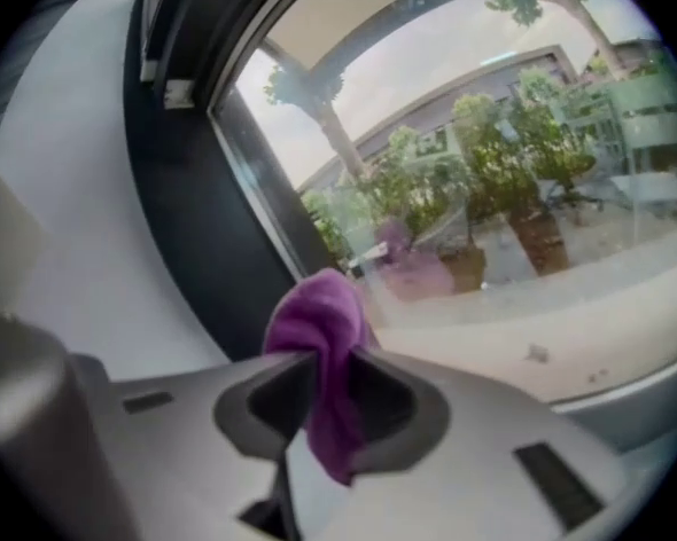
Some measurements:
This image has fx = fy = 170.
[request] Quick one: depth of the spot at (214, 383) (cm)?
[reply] 5.2 centimeters
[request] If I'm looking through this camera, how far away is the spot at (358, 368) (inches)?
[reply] 3.7 inches
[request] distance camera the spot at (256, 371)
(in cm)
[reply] 6.6 centimeters
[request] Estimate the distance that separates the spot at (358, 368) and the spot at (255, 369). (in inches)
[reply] 2.3 inches
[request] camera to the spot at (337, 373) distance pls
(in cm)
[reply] 10.3 centimeters
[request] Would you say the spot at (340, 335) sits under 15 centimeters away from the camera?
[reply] Yes
